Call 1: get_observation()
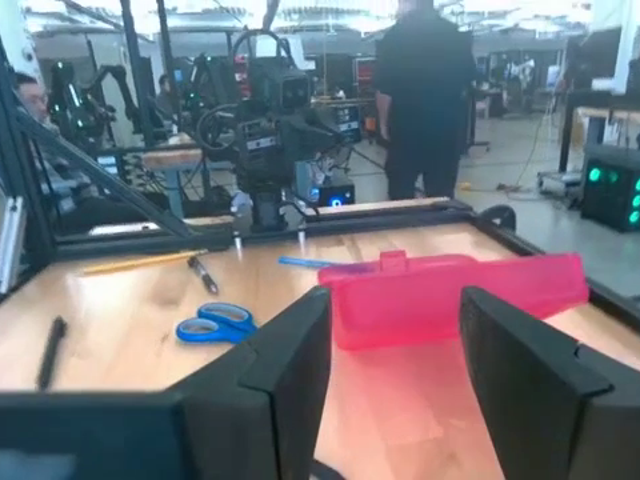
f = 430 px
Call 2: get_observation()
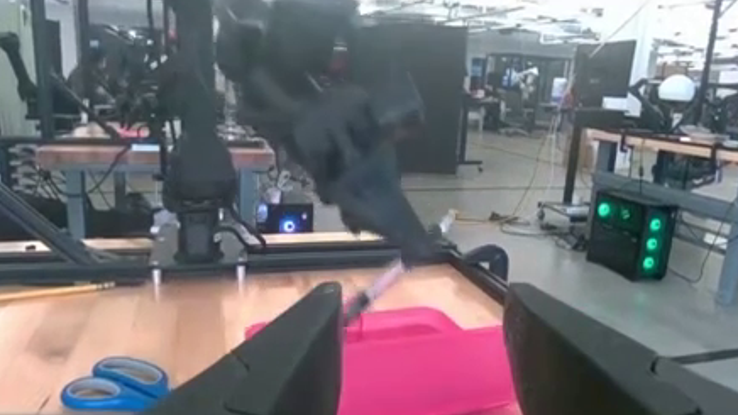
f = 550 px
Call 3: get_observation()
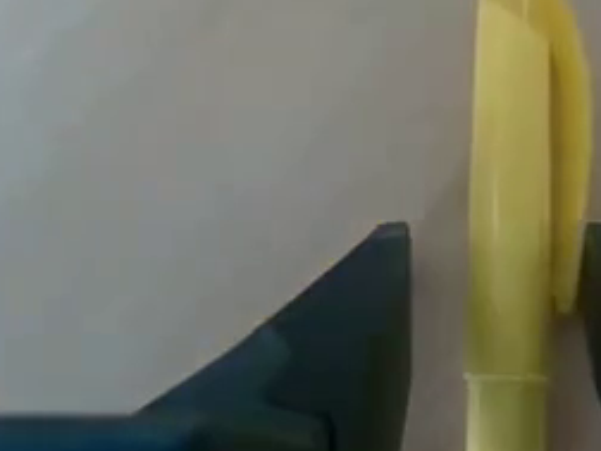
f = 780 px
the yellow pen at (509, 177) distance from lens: 9.6cm
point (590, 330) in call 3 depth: 9.6cm
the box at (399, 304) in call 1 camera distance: 31.6cm
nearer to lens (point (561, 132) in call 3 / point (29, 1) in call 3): Point (561, 132) in call 3
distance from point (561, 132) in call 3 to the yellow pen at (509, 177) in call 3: 1.1cm
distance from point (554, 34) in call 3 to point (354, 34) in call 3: 2.9cm
